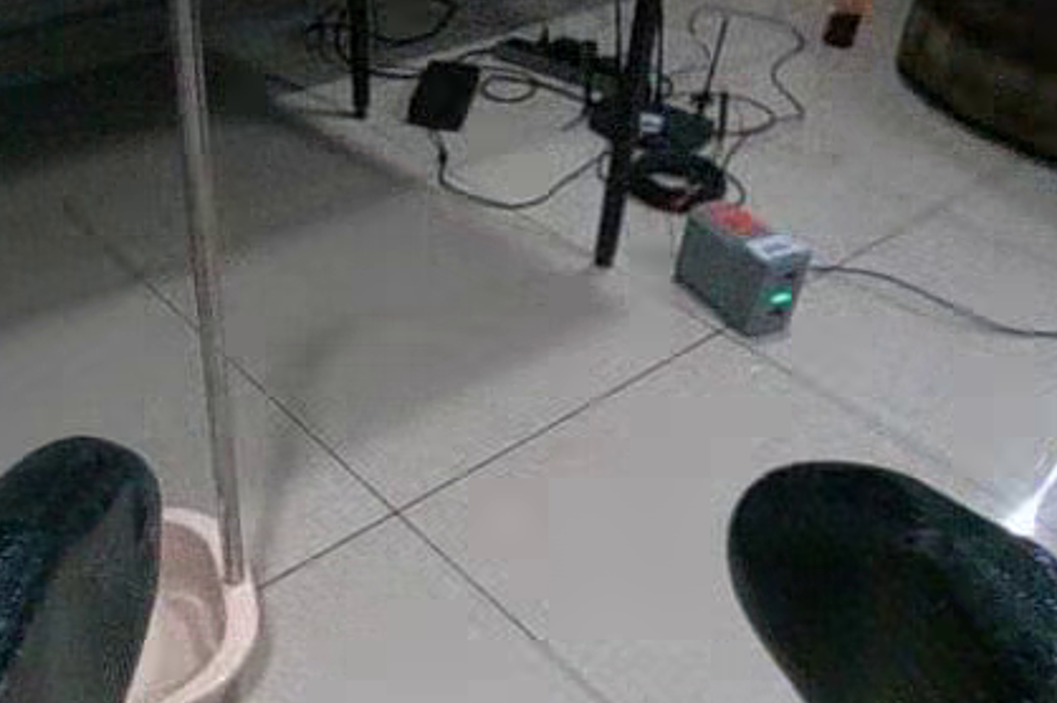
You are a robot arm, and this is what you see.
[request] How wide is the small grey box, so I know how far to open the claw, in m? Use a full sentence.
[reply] Edge to edge, the small grey box spans 0.164m.
